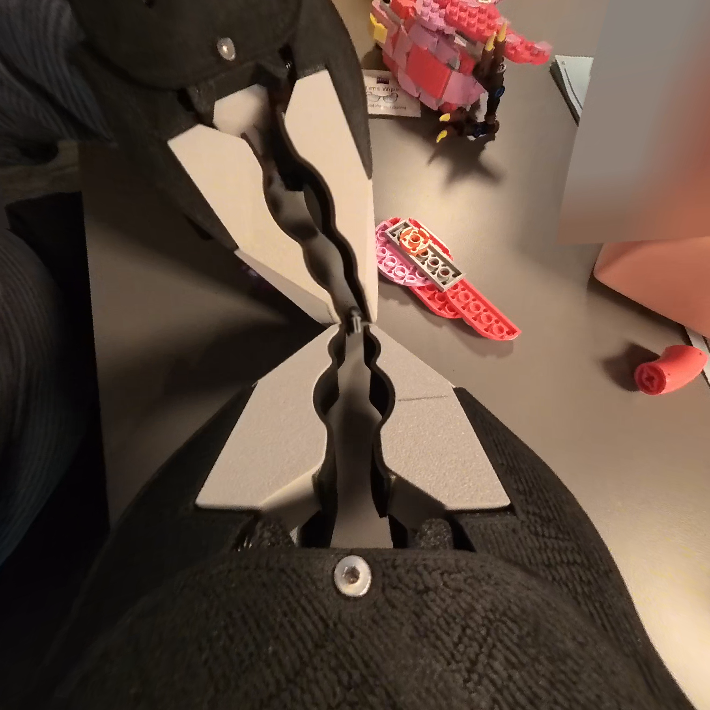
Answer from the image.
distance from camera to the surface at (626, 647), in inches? 1.8 inches.
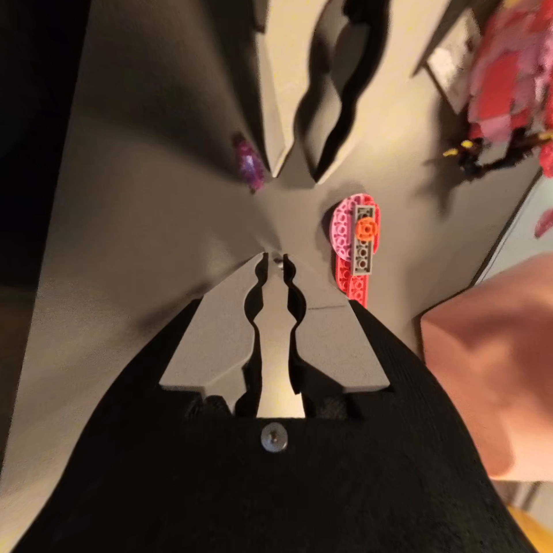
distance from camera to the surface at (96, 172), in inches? 4.8 inches.
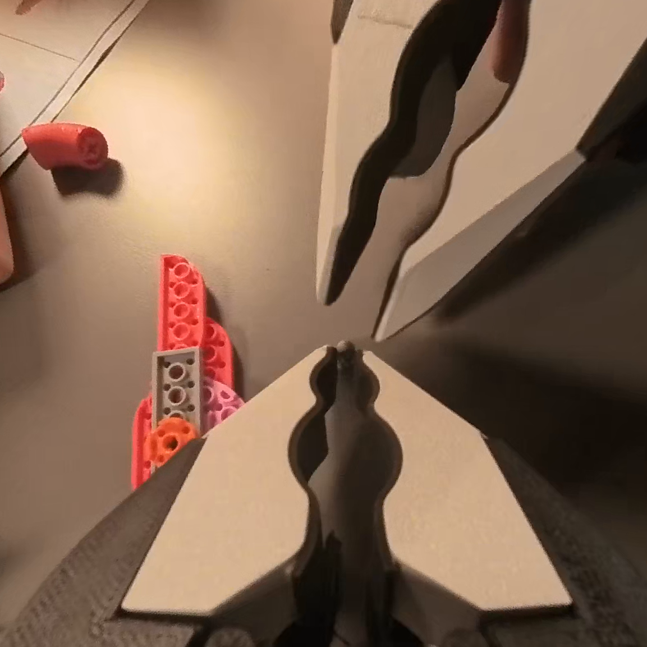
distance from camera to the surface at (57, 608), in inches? 2.3 inches.
